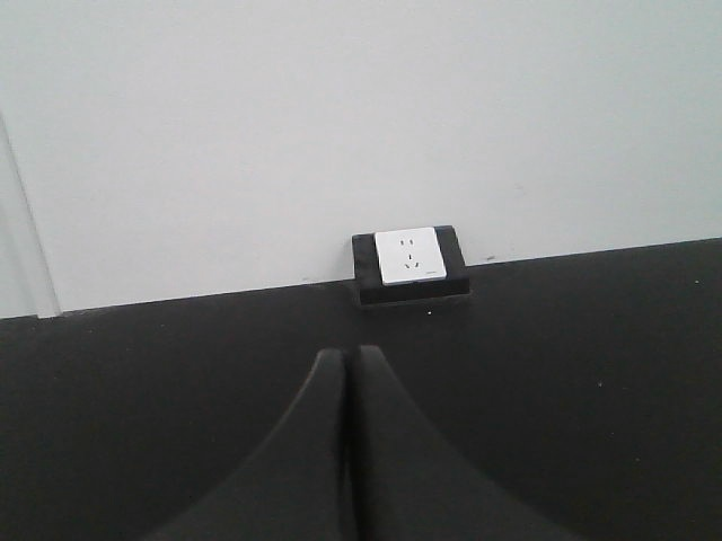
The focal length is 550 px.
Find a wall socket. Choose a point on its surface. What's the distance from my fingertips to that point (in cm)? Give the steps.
Where the fingertips would meet: at (350, 382), depth ≈ 12.0 cm
Wall socket: at (410, 253), depth ≈ 76.3 cm
Ahead = object depth − fingertip depth = 76.3 − 12.0 = 64.3 cm
Right of the fingertips ≈ 8.4 cm
Down from the fingertips ≈ -1.8 cm
Distance = √(ahead² + right² + down²) = √(64.3² + 8.4² + (-1.8)²) = 64.9 cm
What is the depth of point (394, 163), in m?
0.767
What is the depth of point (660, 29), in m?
0.730
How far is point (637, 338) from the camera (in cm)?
61.0
